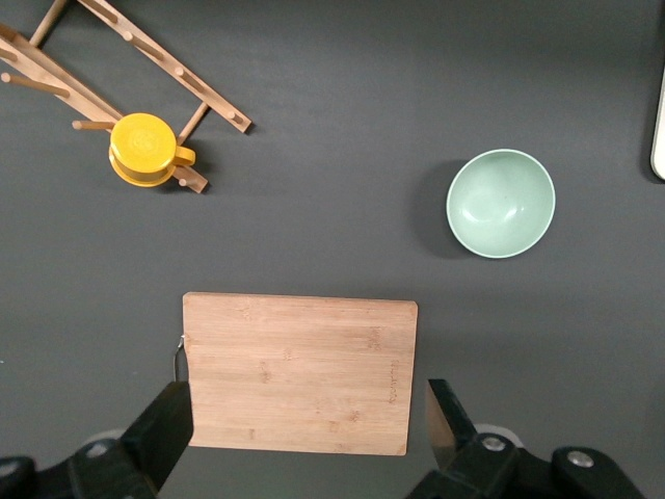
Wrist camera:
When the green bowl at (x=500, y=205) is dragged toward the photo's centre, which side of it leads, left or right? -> left
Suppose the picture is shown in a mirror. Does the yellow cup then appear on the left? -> no
